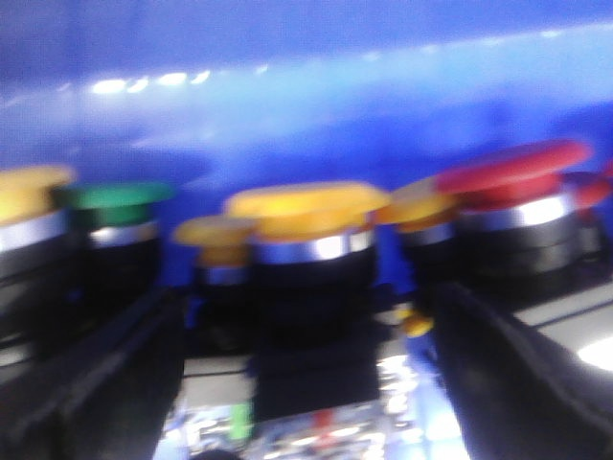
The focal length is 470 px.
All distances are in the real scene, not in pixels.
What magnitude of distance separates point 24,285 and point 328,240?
0.072m

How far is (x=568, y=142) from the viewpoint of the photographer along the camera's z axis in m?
0.117

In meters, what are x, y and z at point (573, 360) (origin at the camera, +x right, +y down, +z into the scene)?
(0.040, 0.023, 0.072)

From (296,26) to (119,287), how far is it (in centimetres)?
10.5

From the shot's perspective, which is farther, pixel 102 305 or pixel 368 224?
pixel 368 224

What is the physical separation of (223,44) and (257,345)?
10.5 centimetres

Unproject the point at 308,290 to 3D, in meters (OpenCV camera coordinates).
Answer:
(0.000, 0.020, 0.116)

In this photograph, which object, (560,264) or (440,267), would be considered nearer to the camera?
(560,264)

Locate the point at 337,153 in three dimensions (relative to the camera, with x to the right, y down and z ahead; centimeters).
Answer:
(1.1, -2.0, 16.9)

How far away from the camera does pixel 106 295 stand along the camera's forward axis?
0.129 meters

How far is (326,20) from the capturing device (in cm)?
16.7

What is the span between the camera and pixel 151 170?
0.542 ft

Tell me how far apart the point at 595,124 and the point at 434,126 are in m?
0.059

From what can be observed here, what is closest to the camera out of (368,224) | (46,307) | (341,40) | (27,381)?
(27,381)

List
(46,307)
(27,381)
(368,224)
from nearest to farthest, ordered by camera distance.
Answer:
1. (27,381)
2. (46,307)
3. (368,224)

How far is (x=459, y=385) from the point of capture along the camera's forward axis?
0.098m

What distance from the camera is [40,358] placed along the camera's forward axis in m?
0.110

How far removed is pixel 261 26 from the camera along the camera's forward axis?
0.167 meters

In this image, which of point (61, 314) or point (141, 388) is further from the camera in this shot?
point (61, 314)

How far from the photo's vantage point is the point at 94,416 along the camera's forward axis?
0.073m

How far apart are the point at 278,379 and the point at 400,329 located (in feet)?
0.130

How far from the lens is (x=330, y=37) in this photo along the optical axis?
0.168 metres

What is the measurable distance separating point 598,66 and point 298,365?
0.151 meters
